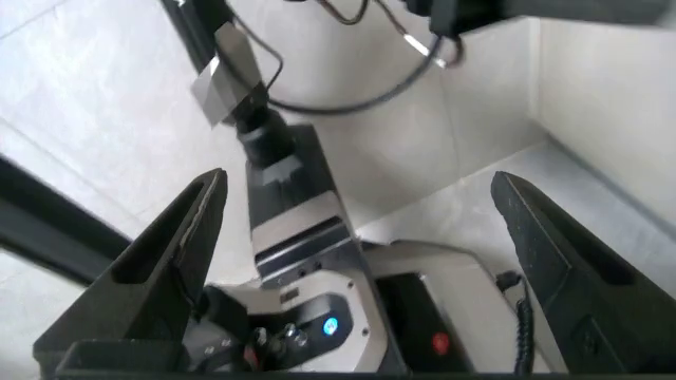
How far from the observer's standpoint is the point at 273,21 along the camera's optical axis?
64.6cm

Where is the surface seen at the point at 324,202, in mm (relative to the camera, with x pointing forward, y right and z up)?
(479, -15, -17)

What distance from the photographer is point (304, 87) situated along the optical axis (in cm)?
73.9

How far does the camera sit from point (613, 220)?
0.748 meters

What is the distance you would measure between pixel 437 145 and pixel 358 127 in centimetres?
23.1

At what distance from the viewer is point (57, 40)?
1.863 feet

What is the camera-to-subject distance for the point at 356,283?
1.334ft

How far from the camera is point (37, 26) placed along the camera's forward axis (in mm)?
553

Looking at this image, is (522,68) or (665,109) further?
(522,68)

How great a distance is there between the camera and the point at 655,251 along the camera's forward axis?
680 millimetres

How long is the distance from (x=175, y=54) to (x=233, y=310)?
49.1cm

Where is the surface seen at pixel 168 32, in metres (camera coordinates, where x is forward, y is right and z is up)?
(0.596, -0.289, 0.273)

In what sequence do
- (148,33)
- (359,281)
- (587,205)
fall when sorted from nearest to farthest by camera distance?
1. (359,281)
2. (148,33)
3. (587,205)

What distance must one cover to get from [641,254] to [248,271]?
0.946 m

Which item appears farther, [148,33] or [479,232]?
[479,232]

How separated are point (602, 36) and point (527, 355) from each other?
0.525 m

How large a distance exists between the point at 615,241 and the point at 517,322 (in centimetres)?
41.7

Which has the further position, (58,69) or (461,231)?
(461,231)

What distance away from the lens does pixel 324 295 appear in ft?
1.347

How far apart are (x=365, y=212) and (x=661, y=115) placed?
663mm

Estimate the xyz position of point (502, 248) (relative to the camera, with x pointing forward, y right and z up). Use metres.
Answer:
(0.816, 0.395, -0.140)

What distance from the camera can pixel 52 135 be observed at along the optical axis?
64.8 cm

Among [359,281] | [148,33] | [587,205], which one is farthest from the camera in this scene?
[587,205]
